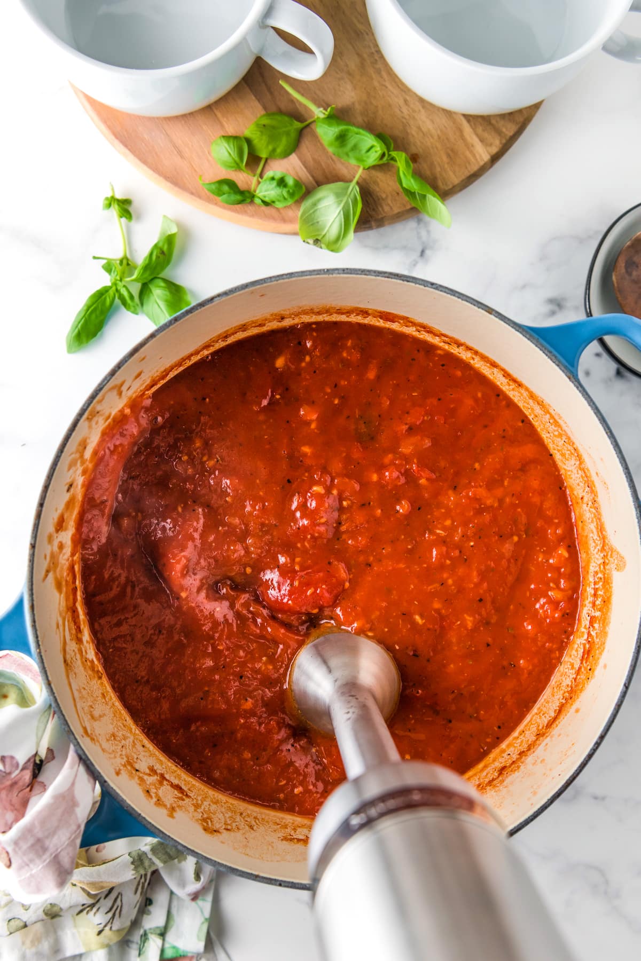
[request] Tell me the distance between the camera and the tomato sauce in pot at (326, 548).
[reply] Approximately 56.2 cm.
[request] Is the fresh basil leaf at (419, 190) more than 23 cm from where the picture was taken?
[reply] Yes.
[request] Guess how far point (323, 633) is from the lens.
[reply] Approximately 56.7 cm.
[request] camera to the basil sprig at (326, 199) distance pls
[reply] Approximately 54.0 cm.
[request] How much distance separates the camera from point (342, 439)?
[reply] Approximately 56.1 cm.
